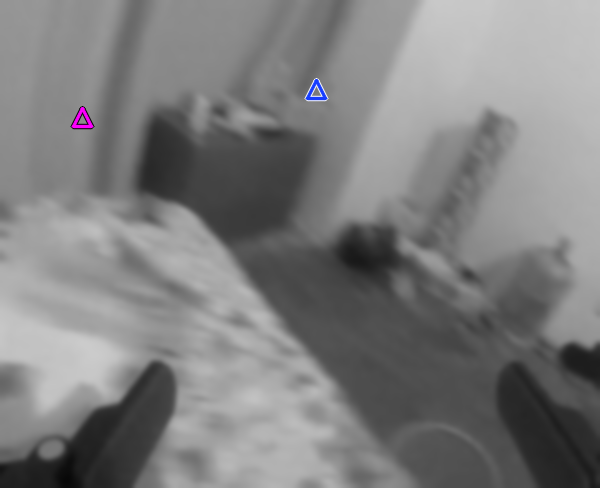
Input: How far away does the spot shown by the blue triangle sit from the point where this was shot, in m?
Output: Around 1.52 m.
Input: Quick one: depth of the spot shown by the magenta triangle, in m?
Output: It's 0.98 m away.
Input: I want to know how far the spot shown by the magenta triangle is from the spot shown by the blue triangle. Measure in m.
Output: 0.91 m
